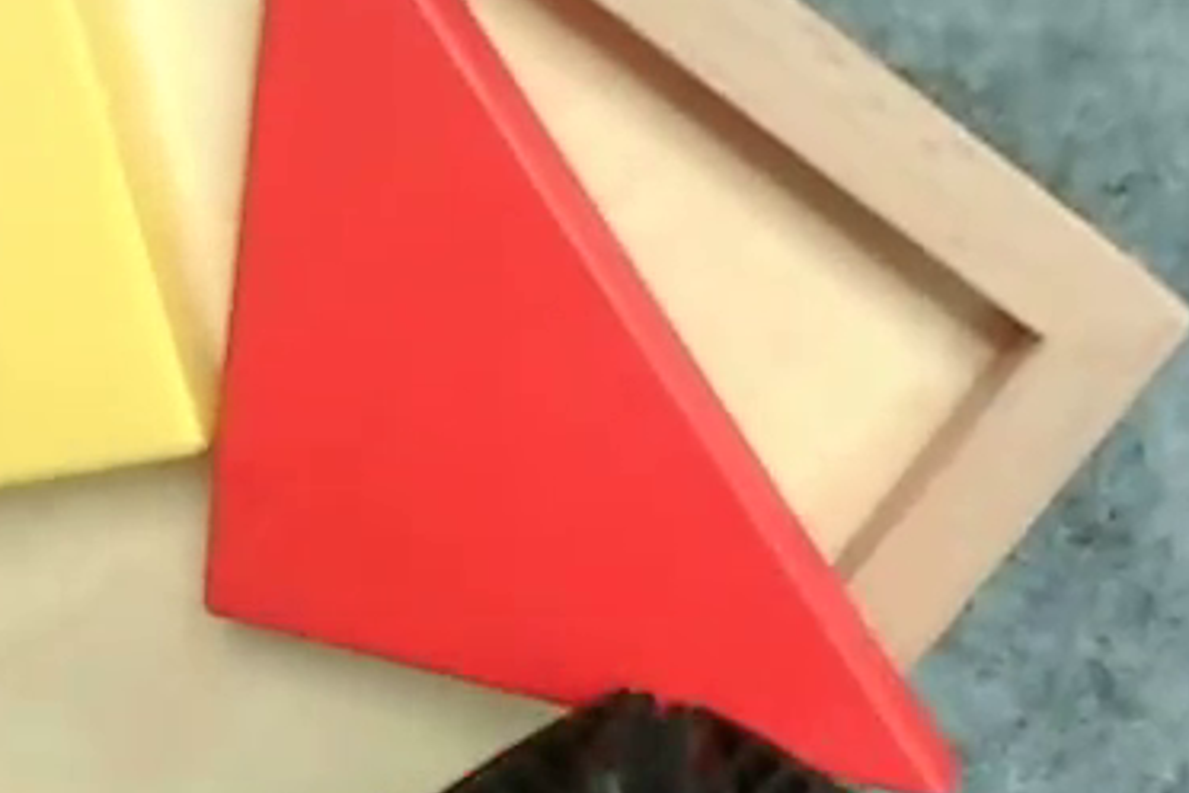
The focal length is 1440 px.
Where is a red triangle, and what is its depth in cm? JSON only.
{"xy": [487, 481], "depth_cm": 11.8}
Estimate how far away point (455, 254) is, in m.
0.115
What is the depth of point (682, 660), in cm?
12.2
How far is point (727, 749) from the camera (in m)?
0.119
